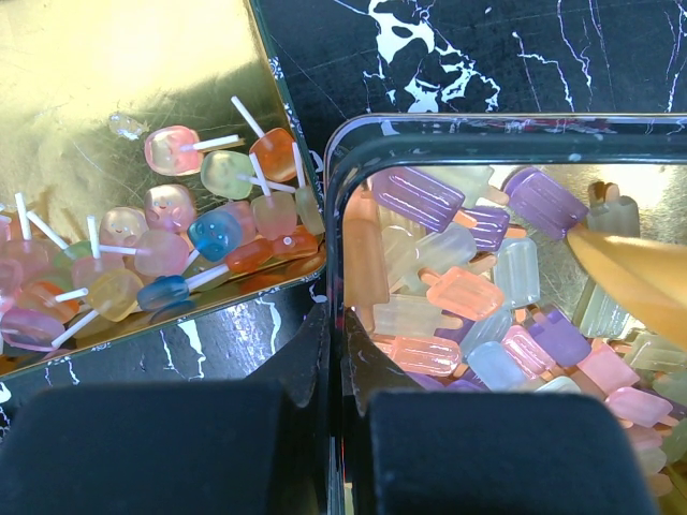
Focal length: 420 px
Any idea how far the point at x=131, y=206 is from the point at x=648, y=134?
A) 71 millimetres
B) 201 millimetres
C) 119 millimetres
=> B
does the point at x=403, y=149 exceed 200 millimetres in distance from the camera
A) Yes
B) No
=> B
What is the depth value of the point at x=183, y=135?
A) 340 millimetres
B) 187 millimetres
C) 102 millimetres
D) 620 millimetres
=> B
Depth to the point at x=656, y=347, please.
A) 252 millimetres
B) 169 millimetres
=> B
